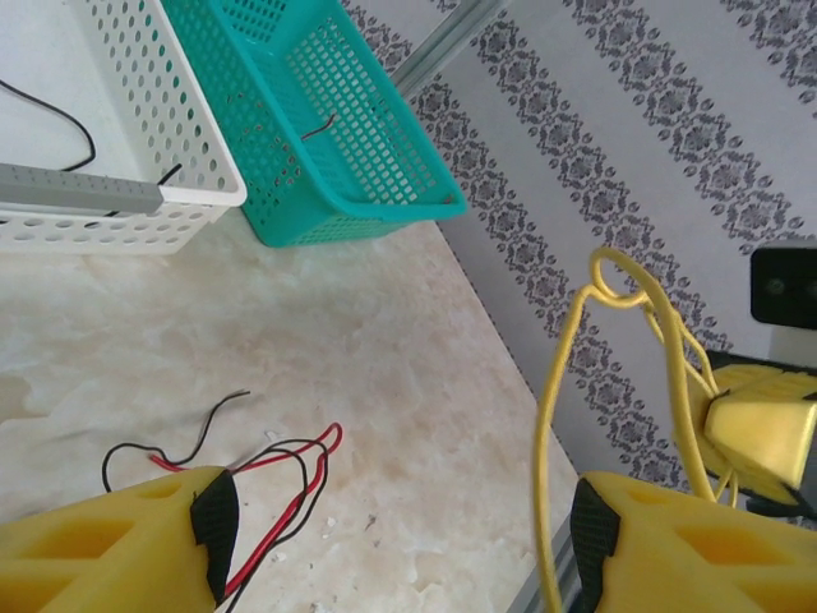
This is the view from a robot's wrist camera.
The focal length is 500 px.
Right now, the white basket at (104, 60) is 45 centimeters from the gripper tips.
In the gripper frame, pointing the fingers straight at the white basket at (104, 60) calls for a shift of 24 centimeters to the left and 8 centimeters up.
